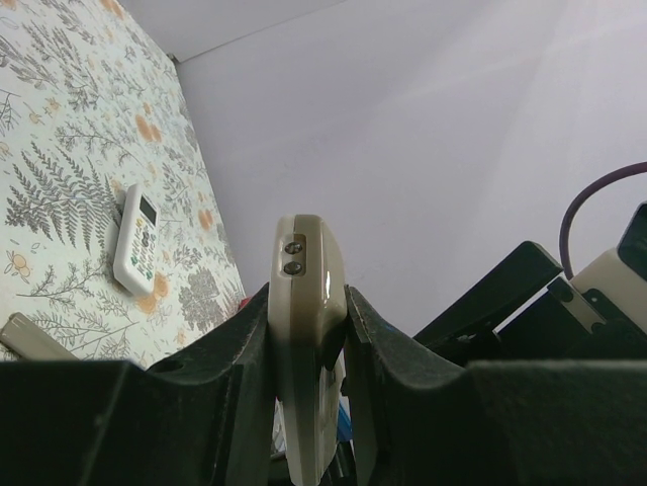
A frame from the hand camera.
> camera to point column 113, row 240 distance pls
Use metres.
0.393
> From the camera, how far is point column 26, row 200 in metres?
0.295
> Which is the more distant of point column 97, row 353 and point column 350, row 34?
point column 350, row 34
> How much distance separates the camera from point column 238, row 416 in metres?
0.066
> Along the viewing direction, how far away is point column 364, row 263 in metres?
0.815
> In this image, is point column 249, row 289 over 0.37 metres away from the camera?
yes
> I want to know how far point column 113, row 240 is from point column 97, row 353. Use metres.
0.122
